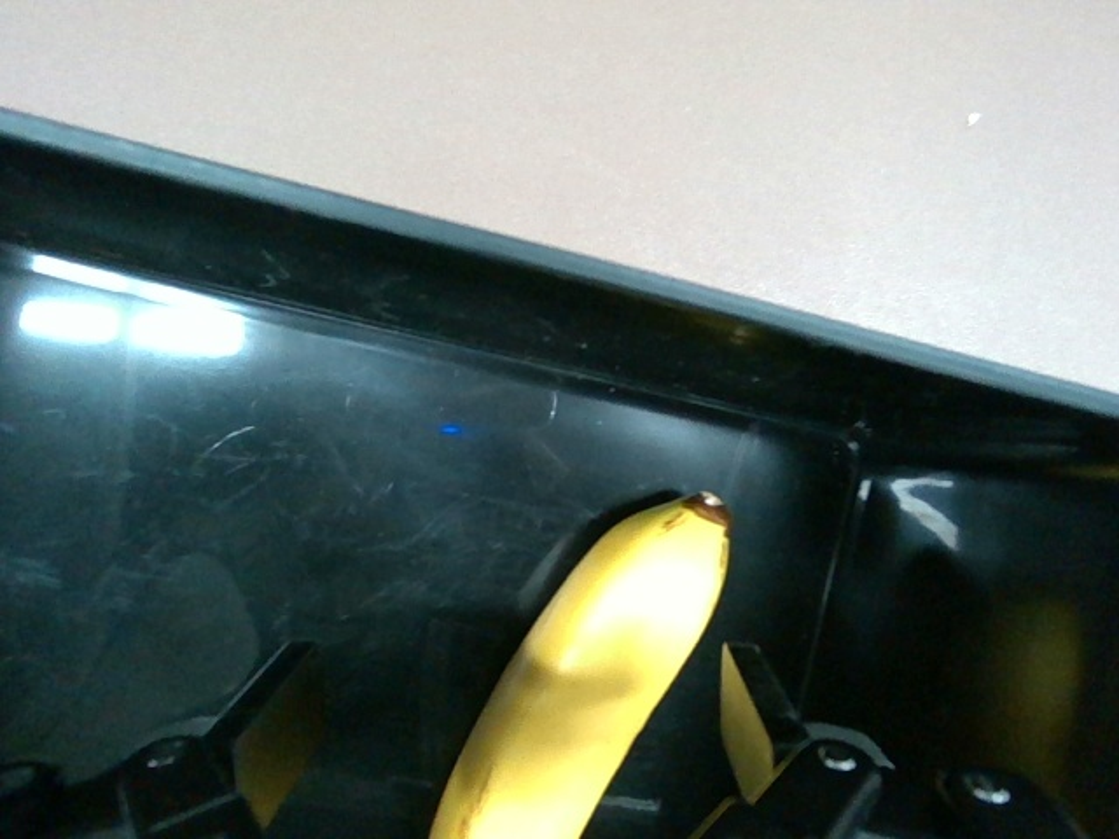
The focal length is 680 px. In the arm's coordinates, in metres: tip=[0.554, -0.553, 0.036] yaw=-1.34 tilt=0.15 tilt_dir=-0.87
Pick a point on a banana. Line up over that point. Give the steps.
Banana: pixel (604, 672)
Spot straight below the gripper: (521, 675)
Offset right in the picture ≈ 0.020 m
Offset up in the picture ≈ 0.001 m
Picture right, in the arm's axes = (cos(yaw), sin(yaw)) = (cos(-1.34), sin(-1.34)) = (0.229, -0.973)
Picture up, in the arm's axes = (-sin(yaw), cos(yaw)) = (0.973, 0.229)
Move = offset right × picture right + offset up × picture up = 0.020 × (0.229, -0.973) + 0.001 × (0.973, 0.229) = (0.006, -0.019) m
Target = tip + move = (0.554, -0.553) + (0.006, -0.019) = (0.560, -0.572) m
Distance to move = √(0.006² + (-0.019)²) = 0.01992 m
Lined up before moving (within 0.02 m)? 0.01992 < 0.02, so yes
